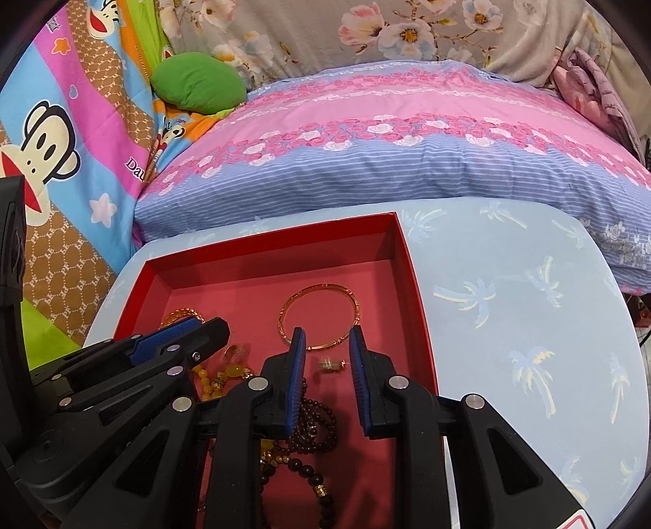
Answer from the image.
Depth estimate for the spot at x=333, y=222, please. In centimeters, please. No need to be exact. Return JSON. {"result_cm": 18}
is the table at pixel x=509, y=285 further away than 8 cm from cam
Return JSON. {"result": true}
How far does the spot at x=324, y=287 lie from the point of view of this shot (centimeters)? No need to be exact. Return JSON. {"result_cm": 20}
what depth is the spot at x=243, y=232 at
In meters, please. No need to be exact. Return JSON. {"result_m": 0.28}
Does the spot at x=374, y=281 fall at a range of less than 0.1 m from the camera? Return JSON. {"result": false}
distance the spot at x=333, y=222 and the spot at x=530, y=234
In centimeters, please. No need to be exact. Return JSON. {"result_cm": 19}
